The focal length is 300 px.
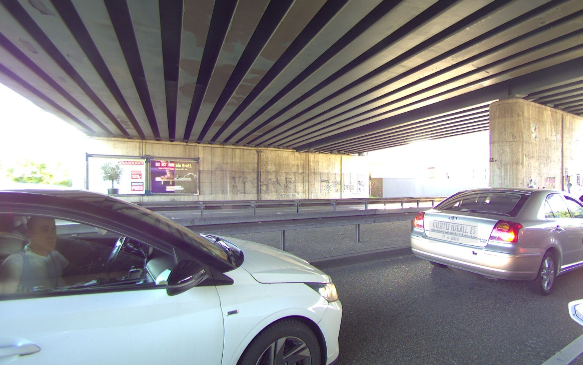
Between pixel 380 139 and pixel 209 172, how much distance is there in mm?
15050

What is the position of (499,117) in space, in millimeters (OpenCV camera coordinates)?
(8440, -2658, 12278)

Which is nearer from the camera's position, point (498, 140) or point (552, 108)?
point (498, 140)

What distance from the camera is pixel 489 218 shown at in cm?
410

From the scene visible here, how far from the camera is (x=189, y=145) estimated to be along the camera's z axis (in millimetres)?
24495

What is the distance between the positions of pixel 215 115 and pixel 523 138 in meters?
14.6

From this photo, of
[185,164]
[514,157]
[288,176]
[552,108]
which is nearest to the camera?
[514,157]

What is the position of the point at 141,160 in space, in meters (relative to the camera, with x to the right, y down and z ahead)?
(-11.53, -1.79, 22.68)

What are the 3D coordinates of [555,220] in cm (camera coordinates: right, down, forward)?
(396, 52, 452)

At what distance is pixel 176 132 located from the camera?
22.1 meters

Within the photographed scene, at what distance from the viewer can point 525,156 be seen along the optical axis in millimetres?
12402

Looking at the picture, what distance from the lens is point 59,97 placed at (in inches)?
515

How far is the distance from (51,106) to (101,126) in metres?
5.32

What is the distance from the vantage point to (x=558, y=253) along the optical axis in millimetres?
4431

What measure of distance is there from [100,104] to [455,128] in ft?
73.2

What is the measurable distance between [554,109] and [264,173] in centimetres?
2058

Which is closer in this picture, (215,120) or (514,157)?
(514,157)

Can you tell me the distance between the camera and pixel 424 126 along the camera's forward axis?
20.9 meters

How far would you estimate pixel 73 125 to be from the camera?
19.4m

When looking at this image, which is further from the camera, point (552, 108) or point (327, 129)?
point (327, 129)

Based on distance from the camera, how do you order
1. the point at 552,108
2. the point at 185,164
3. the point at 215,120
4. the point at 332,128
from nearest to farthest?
the point at 552,108, the point at 215,120, the point at 332,128, the point at 185,164

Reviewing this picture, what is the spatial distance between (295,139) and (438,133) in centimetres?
1142

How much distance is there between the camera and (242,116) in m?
17.0
